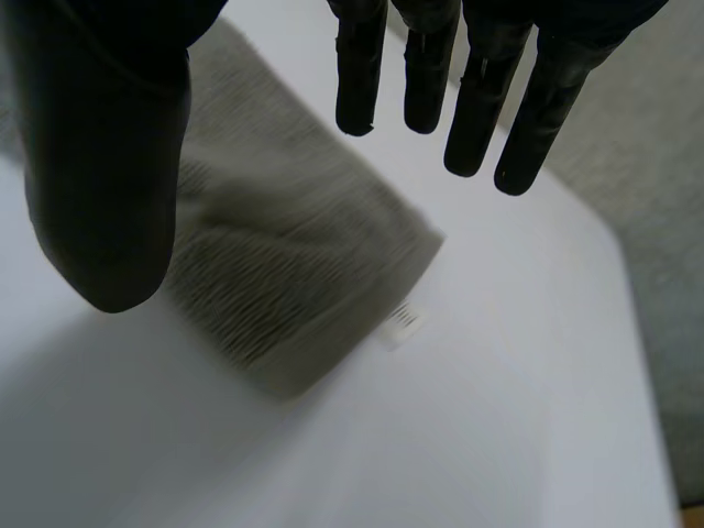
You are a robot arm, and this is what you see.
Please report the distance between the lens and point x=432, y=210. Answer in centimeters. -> The camera is 35.9 cm from point x=432, y=210.
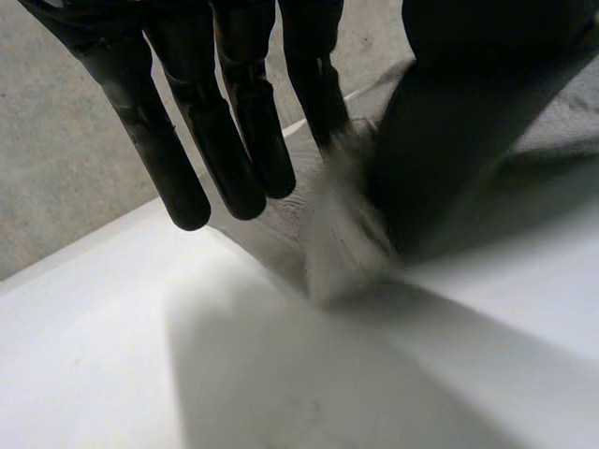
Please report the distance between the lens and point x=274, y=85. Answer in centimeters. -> The camera is 65.0 cm from point x=274, y=85.
